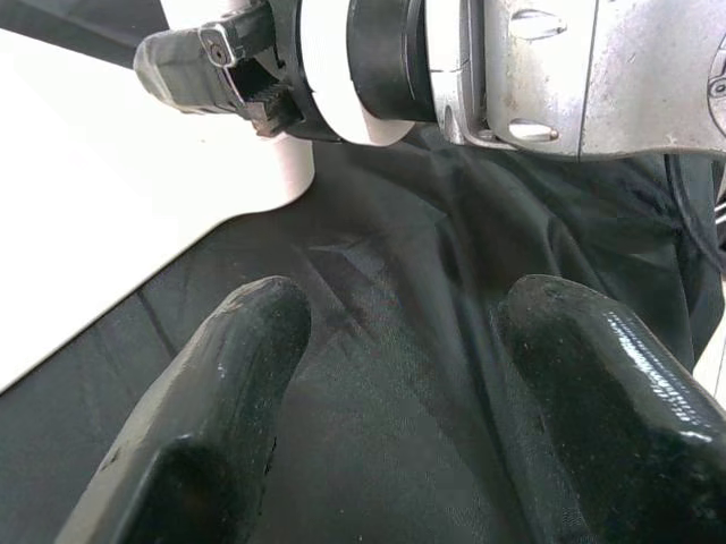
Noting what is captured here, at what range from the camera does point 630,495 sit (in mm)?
60

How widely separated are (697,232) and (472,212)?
99 mm

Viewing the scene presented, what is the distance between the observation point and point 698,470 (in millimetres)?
52

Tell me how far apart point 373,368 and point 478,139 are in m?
0.101

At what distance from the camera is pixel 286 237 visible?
226 mm

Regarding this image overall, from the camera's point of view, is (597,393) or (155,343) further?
(155,343)

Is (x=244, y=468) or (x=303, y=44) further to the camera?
(x=303, y=44)

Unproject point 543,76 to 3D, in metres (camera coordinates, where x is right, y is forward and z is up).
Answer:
(0.036, 0.093, 0.039)

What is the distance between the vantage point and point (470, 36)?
9.8cm

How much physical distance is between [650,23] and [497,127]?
0.036 meters

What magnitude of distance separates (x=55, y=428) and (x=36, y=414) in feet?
0.034

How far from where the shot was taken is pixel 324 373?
0.609 ft

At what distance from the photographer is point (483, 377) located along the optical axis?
17.9cm

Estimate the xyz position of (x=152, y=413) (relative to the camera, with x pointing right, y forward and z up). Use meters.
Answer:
(-0.028, 0.061, -0.019)

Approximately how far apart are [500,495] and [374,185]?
155mm

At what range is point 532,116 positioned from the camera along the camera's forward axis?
0.101 m

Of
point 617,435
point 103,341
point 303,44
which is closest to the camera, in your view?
point 617,435

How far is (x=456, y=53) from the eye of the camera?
100 millimetres

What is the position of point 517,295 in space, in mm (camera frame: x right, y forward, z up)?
(31, 94, -5)

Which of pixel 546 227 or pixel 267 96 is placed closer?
pixel 267 96

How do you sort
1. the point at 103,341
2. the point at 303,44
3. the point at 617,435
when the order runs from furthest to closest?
1. the point at 103,341
2. the point at 303,44
3. the point at 617,435

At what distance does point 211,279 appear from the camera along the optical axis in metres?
0.206
